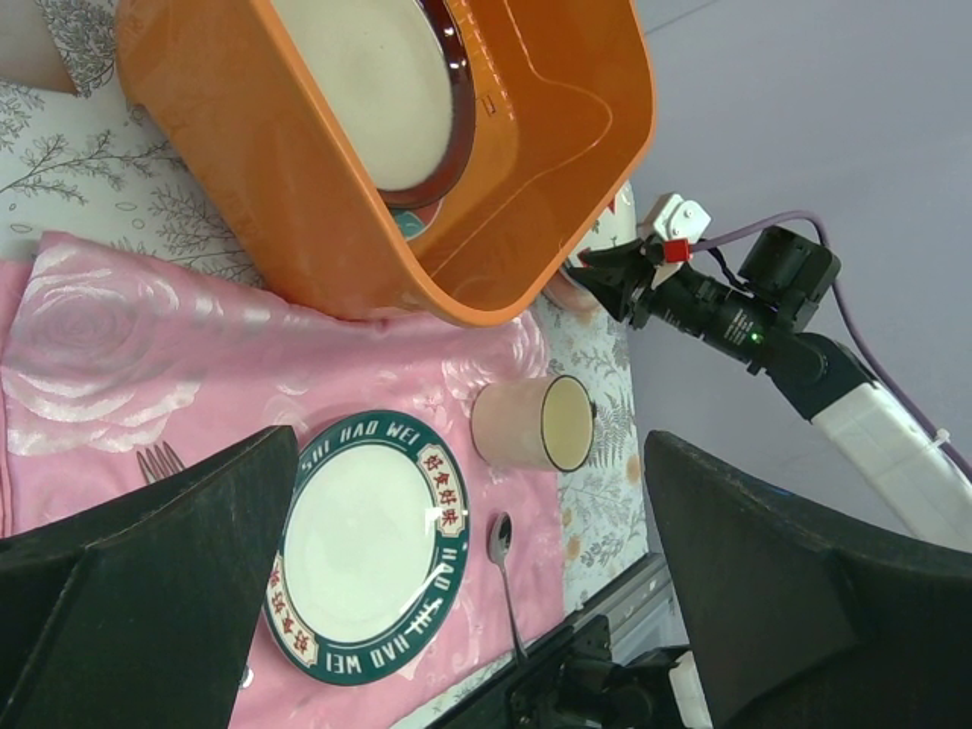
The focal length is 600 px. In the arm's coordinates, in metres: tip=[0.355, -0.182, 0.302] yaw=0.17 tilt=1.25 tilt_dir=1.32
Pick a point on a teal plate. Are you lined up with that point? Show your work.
Teal plate: pixel (369, 565)
Spot straight below the gripper: (85, 456)
Offset right in the picture ≈ 0.203 m
Offset up in the picture ≈ -0.078 m
Picture right, in the arm's axes = (cos(yaw), sin(yaw)) = (cos(0.17), sin(0.17)) = (0.986, 0.169)
Picture up, in the arm's axes = (-sin(yaw), cos(yaw)) = (-0.169, 0.986)
Move = offset right × picture right + offset up × picture up = 0.203 × (0.986, 0.169) + (-0.078) × (-0.169, 0.986) = (0.213, -0.043) m
Target = tip + move = (0.355, -0.182) + (0.213, -0.043) = (0.568, -0.225) m
Length of the move = √(0.213² + (-0.043)²) = 0.217 m
Lined up (within 0.02 m)? 0.217 ≥ 0.02, so no
